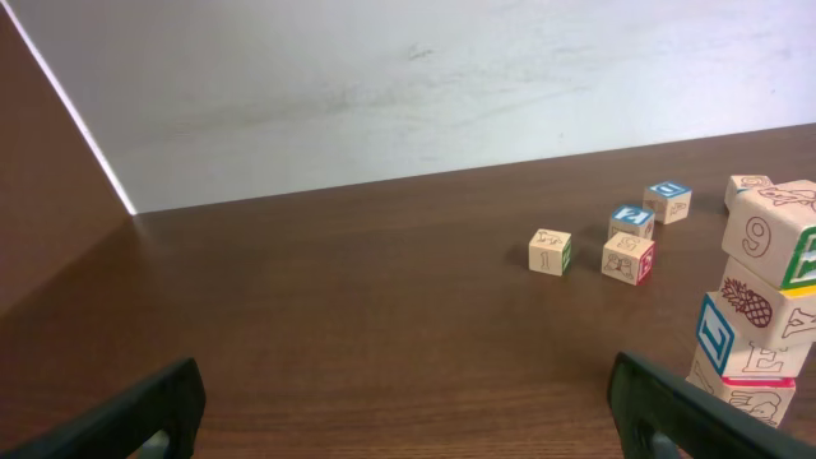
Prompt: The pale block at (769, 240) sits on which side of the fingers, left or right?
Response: right

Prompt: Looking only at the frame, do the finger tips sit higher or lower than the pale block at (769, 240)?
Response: lower

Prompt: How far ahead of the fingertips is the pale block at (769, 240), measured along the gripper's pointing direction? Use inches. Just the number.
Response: 2.8

